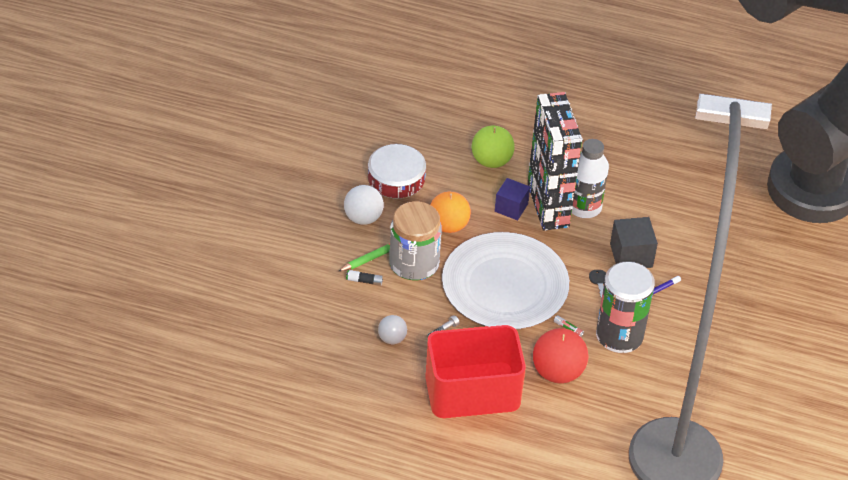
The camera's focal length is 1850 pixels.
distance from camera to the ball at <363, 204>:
263cm
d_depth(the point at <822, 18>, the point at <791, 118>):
39cm
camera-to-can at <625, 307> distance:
245cm
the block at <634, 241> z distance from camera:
260cm
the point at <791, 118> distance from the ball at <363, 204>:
62cm
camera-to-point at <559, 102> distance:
259cm
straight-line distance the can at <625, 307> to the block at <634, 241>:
17cm
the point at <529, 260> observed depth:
262cm
